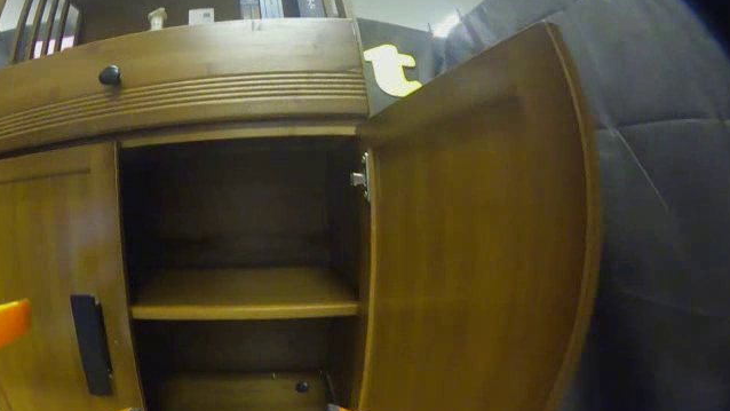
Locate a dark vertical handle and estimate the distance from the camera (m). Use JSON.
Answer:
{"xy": [92, 345], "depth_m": 0.295}

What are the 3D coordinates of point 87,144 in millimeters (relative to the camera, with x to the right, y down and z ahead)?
(-288, -89, 309)

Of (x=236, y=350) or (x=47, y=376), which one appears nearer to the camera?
(x=47, y=376)

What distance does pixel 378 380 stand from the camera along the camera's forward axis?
1.072ft

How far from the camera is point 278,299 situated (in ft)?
1.337

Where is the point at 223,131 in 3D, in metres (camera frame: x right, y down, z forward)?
(-0.130, -0.085, 0.329)

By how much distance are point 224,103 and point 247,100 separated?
0.022 m

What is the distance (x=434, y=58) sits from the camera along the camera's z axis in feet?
3.449

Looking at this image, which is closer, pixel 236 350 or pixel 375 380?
pixel 375 380

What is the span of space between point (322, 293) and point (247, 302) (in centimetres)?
9.3

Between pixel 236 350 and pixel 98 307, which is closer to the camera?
pixel 98 307

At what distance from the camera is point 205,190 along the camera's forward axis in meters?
0.658

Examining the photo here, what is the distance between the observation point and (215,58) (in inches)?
12.29

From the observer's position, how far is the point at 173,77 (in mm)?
301

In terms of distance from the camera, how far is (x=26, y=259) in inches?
10.98

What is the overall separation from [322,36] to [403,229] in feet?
0.752

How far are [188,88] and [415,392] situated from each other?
364mm

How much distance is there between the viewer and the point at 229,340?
678mm
